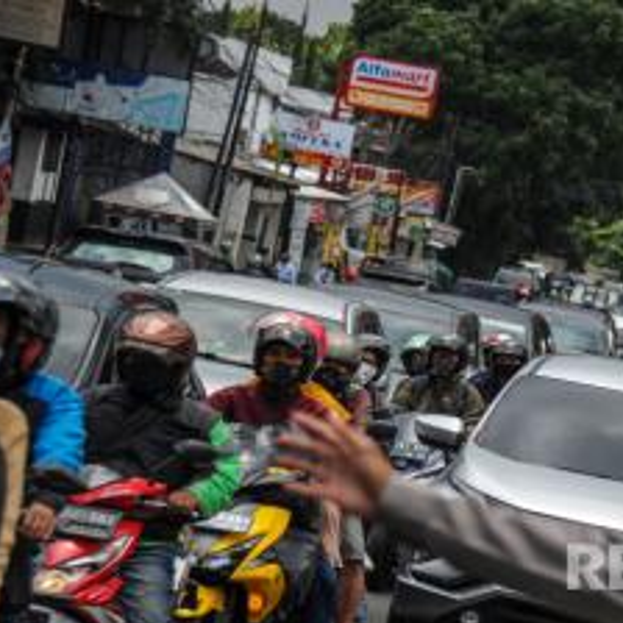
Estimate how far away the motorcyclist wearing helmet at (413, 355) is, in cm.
1491.4
